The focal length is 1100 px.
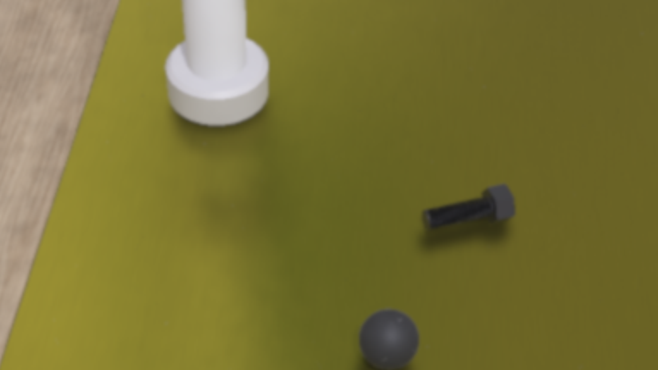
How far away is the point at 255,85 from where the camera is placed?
0.882 meters

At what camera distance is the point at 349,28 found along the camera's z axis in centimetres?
98.8

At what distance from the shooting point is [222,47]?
33.75 inches

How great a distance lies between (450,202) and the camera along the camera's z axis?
0.844 m

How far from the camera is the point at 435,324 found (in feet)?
2.497

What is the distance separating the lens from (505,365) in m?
0.739

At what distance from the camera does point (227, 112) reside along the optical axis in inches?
34.71
